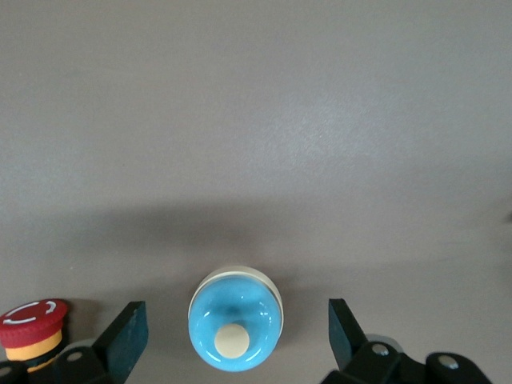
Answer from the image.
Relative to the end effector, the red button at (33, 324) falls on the left.
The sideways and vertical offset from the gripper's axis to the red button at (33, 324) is 12.4 cm left and 2.2 cm down.
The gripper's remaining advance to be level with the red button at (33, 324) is 2.0 cm.
